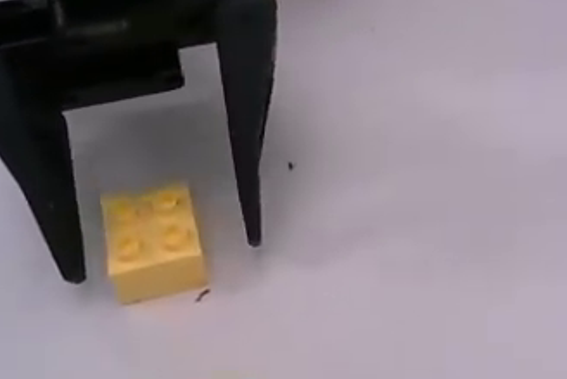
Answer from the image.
Operator: Is the small yellow block near (152, 246)'s width under 3 in?
Robot: yes
Operator: Say the depth of the small yellow block near (152, 246).
Robot: 9.0 in
